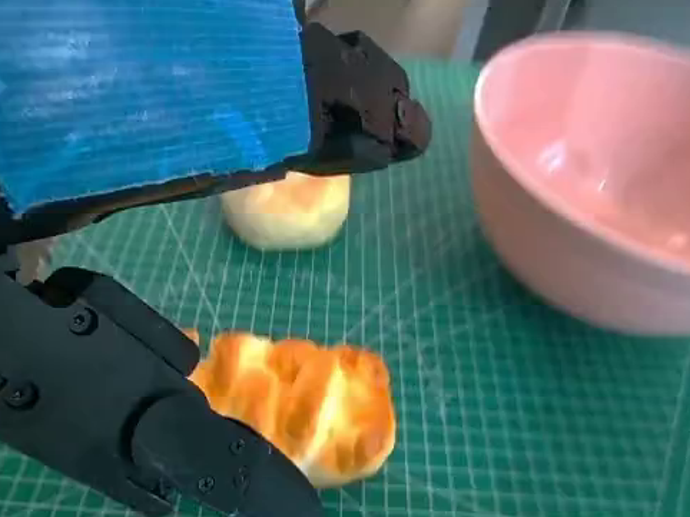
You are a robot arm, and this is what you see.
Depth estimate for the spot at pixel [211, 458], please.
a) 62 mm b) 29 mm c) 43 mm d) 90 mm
d
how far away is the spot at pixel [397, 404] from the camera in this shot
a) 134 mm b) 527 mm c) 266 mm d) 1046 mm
c
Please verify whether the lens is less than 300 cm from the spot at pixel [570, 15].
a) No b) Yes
b
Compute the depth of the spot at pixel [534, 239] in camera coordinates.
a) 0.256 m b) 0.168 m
a
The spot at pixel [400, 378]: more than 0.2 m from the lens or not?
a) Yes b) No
a
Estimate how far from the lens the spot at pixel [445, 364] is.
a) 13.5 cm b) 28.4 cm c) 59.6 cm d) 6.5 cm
b
